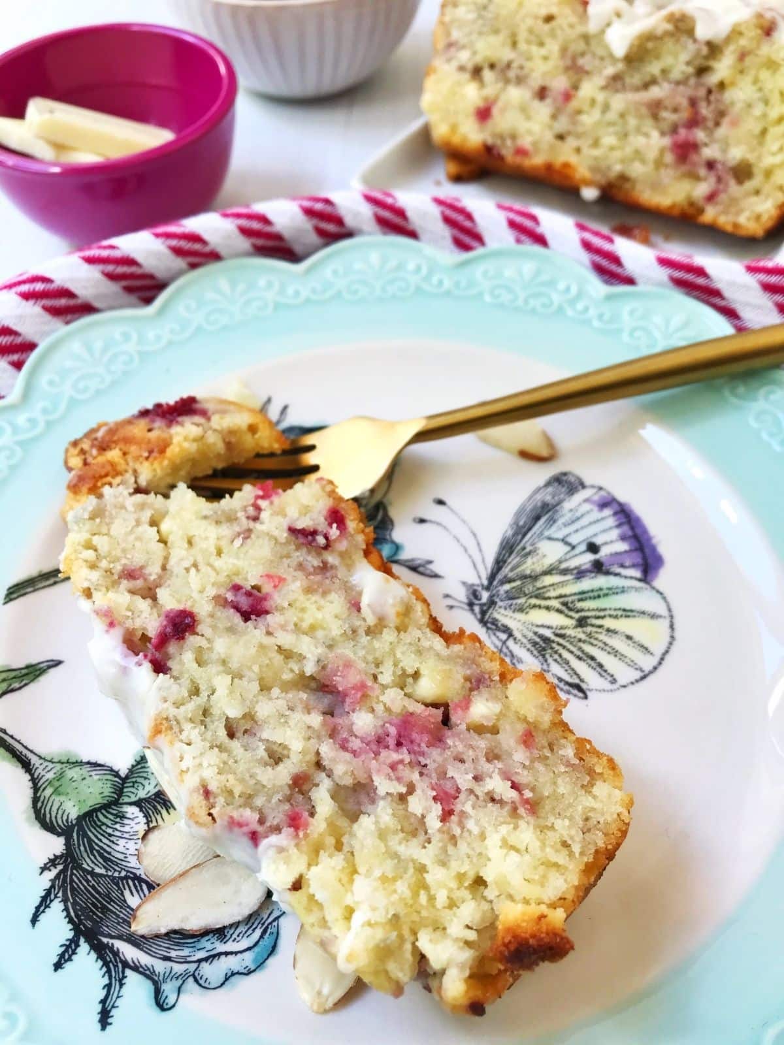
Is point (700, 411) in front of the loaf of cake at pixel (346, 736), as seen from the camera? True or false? False.
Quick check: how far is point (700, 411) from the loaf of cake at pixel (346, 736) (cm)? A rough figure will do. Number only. 11
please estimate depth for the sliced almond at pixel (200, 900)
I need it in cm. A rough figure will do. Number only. 23
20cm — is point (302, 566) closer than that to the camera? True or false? False.
